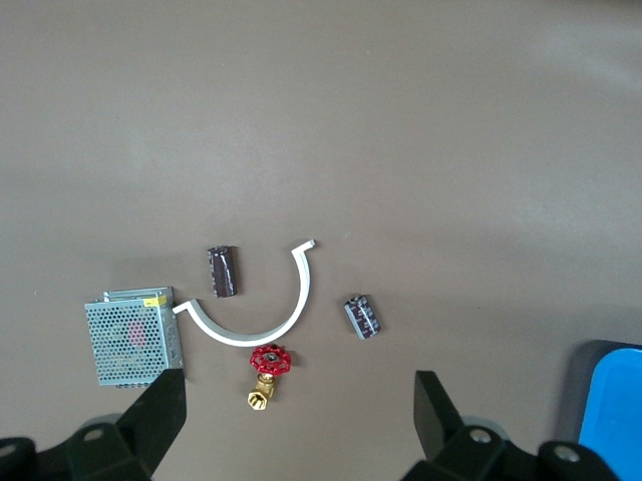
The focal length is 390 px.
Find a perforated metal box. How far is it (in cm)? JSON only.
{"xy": [132, 323], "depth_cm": 48.2}
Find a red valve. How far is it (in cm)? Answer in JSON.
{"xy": [271, 360], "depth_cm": 47.7}
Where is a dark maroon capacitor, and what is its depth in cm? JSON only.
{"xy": [222, 263], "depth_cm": 47.7}
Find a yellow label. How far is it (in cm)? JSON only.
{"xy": [154, 301], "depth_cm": 47.5}
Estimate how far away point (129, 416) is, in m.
0.117
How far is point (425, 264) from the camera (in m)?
0.477
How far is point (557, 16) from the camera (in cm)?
43.1
